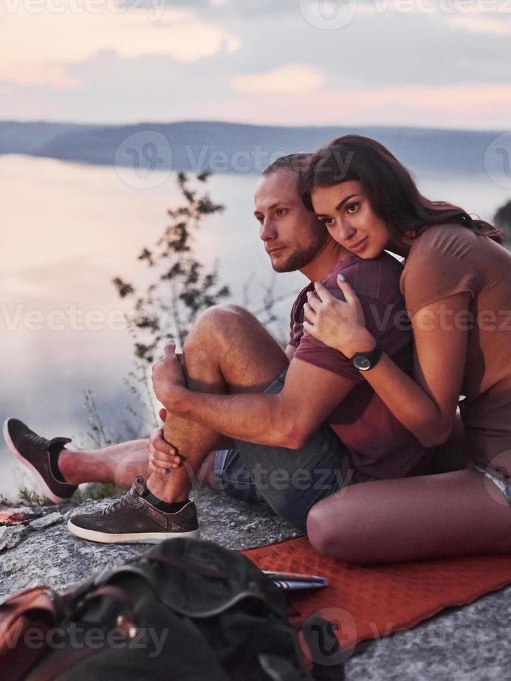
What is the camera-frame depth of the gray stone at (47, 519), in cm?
415.2
